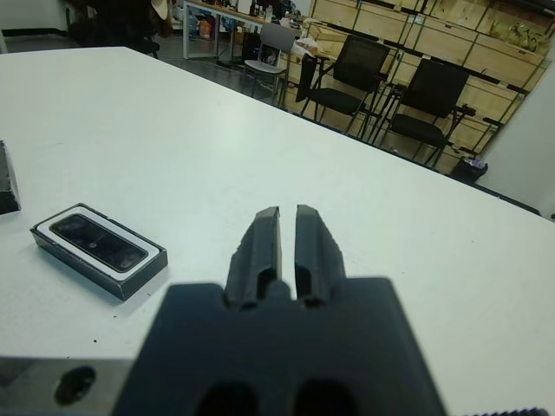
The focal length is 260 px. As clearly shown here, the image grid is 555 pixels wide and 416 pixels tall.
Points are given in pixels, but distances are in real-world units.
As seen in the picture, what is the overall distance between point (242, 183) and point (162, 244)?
0.15 meters

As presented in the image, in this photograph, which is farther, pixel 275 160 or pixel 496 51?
pixel 496 51

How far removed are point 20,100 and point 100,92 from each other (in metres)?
0.13

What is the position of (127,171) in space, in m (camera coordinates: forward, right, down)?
(0.339, -0.209, -0.068)

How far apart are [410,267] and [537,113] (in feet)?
8.16

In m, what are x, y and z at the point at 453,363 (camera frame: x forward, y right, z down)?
(0.239, 0.157, 0.132)

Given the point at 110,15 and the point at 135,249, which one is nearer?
the point at 135,249

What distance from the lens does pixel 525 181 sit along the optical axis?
208.8 cm

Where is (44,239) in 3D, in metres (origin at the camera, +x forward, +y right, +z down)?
(0.214, -0.205, 0.015)

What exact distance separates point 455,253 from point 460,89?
226.1 cm

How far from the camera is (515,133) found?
78.93 inches

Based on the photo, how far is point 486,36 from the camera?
6.139 ft

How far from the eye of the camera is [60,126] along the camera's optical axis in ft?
1.25

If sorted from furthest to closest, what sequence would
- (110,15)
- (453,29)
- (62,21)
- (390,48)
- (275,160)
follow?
(62,21)
(390,48)
(453,29)
(110,15)
(275,160)

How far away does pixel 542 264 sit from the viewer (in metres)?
0.40

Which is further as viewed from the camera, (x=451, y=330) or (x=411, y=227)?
(x=411, y=227)

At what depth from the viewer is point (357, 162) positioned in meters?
0.53

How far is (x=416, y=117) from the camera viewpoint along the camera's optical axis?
7.605 feet

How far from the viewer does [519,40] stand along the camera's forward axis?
1.81 metres

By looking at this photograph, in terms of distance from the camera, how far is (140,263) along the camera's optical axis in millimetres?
216

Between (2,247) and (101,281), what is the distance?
0.10 metres

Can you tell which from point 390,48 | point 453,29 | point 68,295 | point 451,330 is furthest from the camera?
point 390,48

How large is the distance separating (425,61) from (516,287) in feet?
7.54
